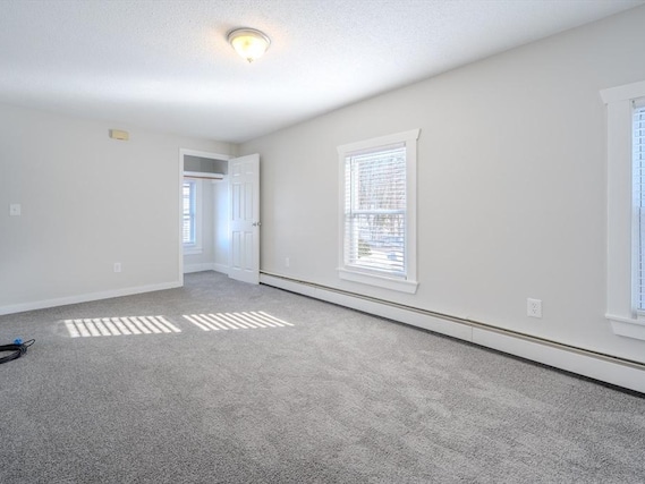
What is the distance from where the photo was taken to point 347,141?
424 centimetres

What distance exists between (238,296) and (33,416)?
9.87 feet

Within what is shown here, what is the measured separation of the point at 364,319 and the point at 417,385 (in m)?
1.54

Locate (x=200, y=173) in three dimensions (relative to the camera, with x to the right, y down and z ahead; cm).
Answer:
(-233, -129, 675)

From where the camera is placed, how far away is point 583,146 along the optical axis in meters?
2.42

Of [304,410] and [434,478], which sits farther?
[304,410]

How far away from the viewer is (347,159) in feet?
14.0

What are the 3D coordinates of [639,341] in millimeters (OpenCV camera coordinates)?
(1997, 628, 2210)

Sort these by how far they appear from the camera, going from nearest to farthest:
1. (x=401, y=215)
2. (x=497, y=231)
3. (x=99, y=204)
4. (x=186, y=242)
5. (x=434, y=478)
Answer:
(x=434, y=478) < (x=497, y=231) < (x=401, y=215) < (x=99, y=204) < (x=186, y=242)

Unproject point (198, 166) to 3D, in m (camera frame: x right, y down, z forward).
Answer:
(-2.36, -1.45, 6.78)

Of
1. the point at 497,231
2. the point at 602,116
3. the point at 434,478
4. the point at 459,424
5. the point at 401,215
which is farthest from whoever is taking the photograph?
the point at 401,215

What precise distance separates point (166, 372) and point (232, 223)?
13.0 ft

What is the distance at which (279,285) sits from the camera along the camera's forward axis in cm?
532

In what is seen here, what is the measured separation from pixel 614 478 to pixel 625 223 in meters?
1.53

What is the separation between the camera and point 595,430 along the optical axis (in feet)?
5.87

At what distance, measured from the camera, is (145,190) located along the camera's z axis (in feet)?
17.0

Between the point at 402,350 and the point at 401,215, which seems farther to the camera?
the point at 401,215

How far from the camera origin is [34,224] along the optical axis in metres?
4.25

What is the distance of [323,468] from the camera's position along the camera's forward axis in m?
1.51

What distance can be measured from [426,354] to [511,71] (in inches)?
92.3

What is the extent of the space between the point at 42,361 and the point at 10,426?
991 millimetres

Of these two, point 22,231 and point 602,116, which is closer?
point 602,116

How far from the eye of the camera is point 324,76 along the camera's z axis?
11.0 feet
